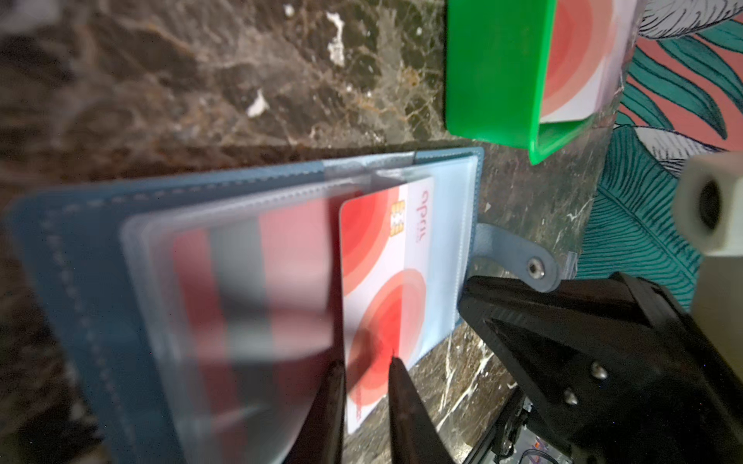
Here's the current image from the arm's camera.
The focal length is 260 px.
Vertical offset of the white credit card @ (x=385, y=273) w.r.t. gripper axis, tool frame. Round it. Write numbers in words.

up three centimetres

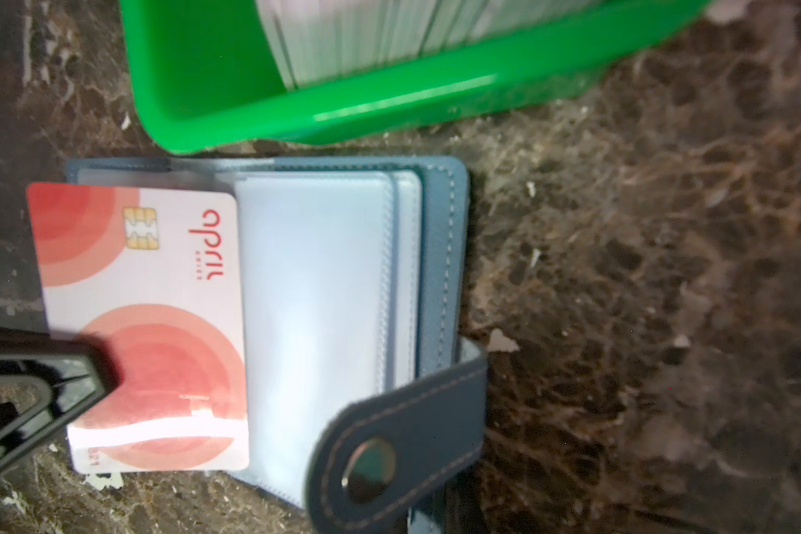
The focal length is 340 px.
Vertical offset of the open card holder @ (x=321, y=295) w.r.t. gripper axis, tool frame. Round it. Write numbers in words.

up four centimetres

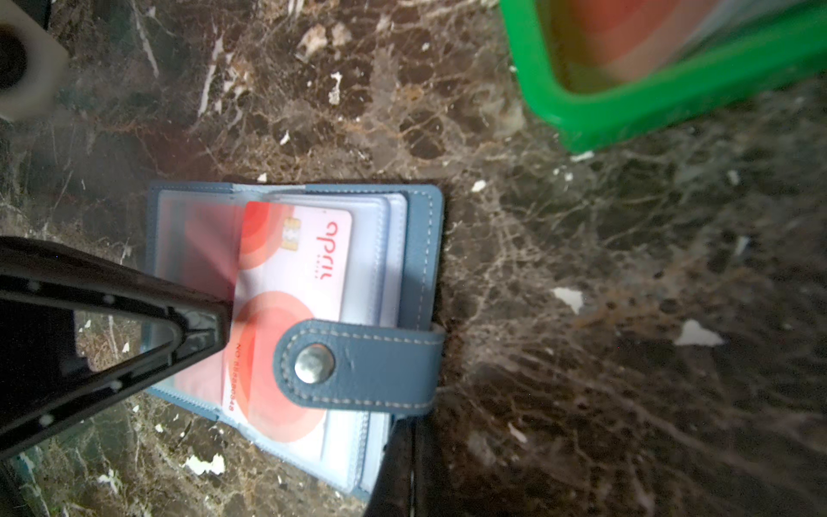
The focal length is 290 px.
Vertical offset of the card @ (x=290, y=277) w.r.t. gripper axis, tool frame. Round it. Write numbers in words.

up three centimetres

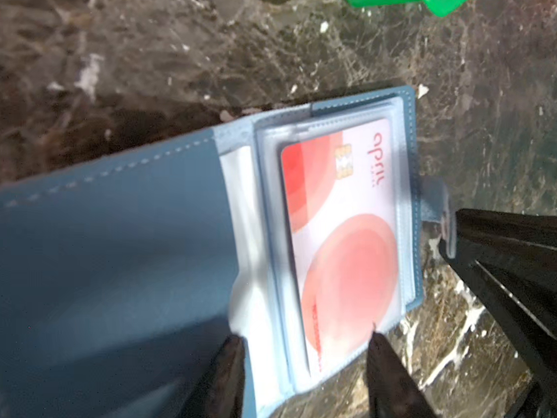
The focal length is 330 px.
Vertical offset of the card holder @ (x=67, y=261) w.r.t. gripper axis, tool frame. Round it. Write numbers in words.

up four centimetres

